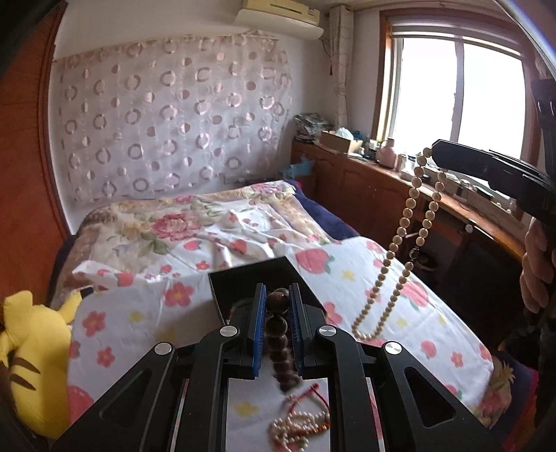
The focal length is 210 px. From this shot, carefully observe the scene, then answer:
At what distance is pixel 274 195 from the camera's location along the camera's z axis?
1329 millimetres

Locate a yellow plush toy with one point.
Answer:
(31, 364)

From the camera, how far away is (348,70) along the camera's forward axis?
1598 millimetres

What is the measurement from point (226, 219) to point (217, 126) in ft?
3.99

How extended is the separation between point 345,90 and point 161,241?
2098 mm

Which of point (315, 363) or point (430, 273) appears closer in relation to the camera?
point (315, 363)

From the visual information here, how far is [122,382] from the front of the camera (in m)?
0.04

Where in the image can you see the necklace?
(399, 240)

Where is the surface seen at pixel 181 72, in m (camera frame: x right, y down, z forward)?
(-0.826, -1.409, 1.294)

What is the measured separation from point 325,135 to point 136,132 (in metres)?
1.71

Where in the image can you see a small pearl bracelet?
[295, 425]

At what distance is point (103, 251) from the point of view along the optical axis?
0.71m

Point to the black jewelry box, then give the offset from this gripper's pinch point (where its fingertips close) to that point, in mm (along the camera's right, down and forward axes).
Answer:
[243, 278], offset (-52, 30, 191)

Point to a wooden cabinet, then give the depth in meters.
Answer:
(382,194), 1.392 meters

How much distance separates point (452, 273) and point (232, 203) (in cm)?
119.5

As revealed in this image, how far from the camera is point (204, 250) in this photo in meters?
0.85

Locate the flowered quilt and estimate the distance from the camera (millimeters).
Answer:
(191,226), 999 millimeters

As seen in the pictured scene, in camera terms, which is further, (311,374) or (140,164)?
(140,164)

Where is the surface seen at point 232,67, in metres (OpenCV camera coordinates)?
(-0.407, -1.535, 1.467)

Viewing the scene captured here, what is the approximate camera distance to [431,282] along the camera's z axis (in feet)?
4.12

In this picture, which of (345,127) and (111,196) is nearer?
(111,196)

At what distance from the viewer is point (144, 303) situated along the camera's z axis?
0.30 m

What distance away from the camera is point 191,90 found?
56.54 inches
